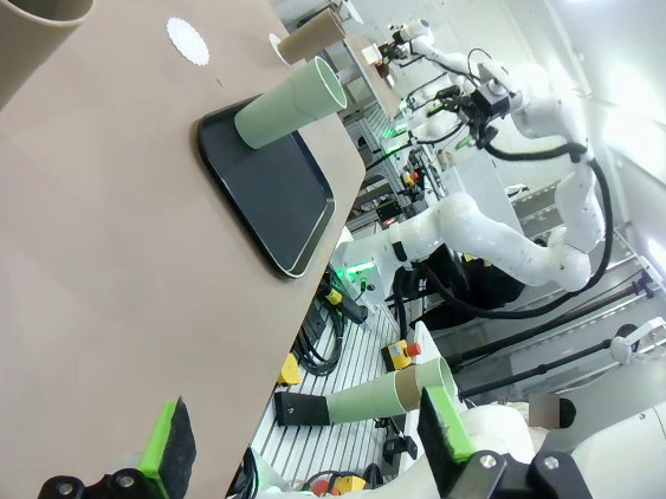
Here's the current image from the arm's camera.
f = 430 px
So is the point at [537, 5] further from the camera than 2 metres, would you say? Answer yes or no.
yes
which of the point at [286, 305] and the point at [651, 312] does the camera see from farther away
the point at [651, 312]
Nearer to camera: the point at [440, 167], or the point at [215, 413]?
the point at [215, 413]
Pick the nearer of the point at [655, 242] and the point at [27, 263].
the point at [27, 263]
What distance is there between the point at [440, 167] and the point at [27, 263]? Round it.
2.9 metres
